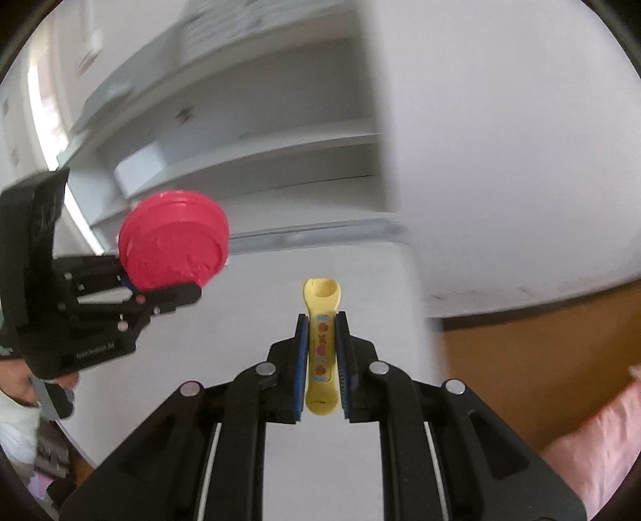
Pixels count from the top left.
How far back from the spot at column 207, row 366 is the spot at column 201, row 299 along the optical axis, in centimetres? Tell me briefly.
Around 7.4 centimeters, I think.
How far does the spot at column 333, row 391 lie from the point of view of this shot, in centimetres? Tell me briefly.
Depth: 10.3 centimeters.
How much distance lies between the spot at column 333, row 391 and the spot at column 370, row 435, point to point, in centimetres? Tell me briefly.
Approximately 10.2 centimeters.
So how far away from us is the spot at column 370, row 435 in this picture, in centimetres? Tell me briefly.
Depth: 15.9 centimeters.
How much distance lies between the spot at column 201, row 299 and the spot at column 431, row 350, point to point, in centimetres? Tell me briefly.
Around 28.5 centimeters, point to point.
